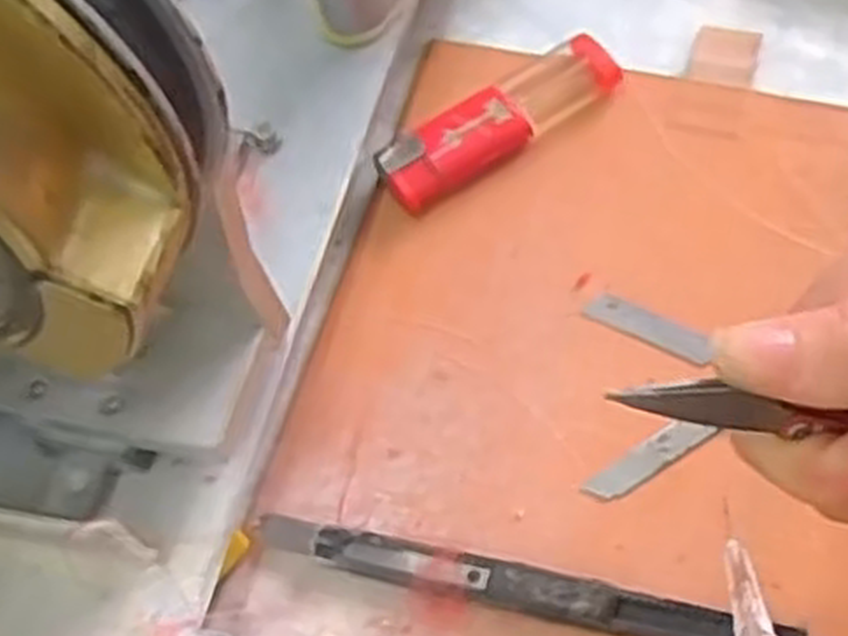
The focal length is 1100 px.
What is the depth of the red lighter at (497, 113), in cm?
34.0
